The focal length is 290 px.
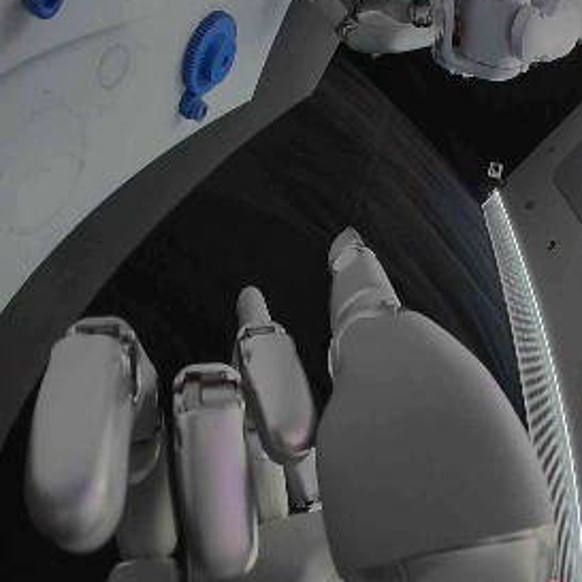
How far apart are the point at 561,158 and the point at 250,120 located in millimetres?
2909

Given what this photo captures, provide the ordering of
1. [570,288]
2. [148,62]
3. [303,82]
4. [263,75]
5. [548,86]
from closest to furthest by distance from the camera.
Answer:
[148,62], [263,75], [303,82], [570,288], [548,86]

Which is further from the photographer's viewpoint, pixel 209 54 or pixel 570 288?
pixel 570 288

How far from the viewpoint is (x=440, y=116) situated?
8.029ft

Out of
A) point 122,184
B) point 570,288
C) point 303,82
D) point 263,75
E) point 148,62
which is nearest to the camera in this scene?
point 148,62

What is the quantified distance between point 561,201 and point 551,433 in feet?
5.275

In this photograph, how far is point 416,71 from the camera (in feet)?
7.716

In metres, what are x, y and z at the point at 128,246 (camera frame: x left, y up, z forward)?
(0.177, 0.043, 0.292)

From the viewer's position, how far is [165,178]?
29.8cm

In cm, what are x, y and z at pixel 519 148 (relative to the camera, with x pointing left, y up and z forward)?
(-228.1, 129.1, 228.0)

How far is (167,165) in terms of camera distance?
0.943 feet

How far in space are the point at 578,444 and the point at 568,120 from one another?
2.612m

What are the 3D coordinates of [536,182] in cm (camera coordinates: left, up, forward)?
(-224.1, 92.0, 203.2)

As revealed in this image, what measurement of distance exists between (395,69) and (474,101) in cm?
81.3

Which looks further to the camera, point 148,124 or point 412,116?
point 412,116

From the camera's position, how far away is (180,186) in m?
0.344

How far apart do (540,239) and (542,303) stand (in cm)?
54.6

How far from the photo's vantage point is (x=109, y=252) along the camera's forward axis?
0.259 m

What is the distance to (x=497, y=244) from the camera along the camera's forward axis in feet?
7.128

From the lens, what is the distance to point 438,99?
2.386m

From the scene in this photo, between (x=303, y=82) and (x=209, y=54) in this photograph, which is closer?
(x=209, y=54)

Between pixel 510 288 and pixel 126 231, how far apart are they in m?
2.388

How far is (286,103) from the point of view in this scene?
57.7 cm
